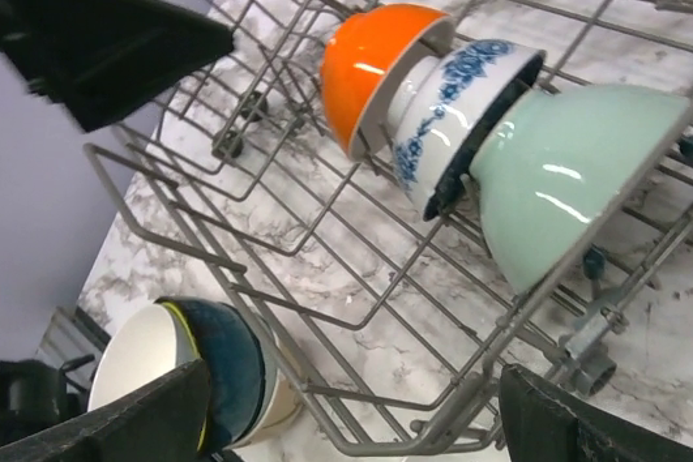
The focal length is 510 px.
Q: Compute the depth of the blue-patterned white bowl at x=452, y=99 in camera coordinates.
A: The blue-patterned white bowl at x=452, y=99 sits about 10.4 inches away.
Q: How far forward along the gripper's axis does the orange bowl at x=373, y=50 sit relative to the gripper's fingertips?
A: Still 9.7 inches.
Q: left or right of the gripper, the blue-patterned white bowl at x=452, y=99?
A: I'm going with right.
